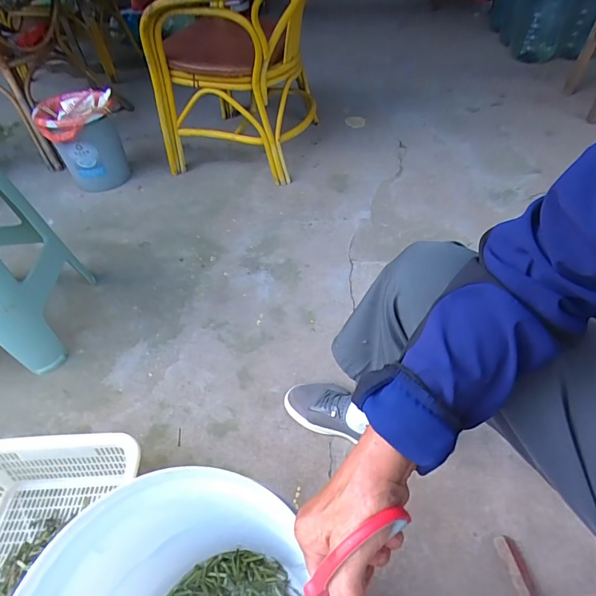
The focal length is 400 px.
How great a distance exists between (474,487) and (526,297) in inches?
21.76

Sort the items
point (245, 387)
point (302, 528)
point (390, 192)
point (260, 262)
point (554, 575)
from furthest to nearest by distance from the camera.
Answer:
point (390, 192) → point (260, 262) → point (245, 387) → point (554, 575) → point (302, 528)

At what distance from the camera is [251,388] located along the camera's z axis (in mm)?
925

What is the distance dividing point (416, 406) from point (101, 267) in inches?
47.20

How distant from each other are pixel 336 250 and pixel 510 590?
2.939ft

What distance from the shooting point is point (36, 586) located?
386 mm

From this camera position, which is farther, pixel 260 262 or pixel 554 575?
pixel 260 262

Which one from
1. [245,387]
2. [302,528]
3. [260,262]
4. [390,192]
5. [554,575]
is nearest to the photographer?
[302,528]

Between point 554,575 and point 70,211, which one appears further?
point 70,211

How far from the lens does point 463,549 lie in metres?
0.691

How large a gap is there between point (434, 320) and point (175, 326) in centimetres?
84.9

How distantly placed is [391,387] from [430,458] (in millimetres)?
60

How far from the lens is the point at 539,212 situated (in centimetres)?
34.1

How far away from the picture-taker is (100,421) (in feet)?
2.913

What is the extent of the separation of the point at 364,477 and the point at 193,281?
0.984 m

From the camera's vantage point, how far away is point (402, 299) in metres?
0.445

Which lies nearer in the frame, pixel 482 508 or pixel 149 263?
pixel 482 508

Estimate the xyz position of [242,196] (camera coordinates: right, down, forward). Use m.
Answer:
(-0.213, -0.392, 1.556)

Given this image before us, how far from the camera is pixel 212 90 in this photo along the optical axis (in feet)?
4.934

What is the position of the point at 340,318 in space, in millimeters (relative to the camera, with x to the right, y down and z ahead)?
(111, 53, 1048)

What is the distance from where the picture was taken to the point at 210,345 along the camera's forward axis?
3.345 feet

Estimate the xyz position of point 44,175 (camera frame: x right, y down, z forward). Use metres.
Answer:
(-1.120, -0.541, 1.776)

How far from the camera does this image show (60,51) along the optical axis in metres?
2.025
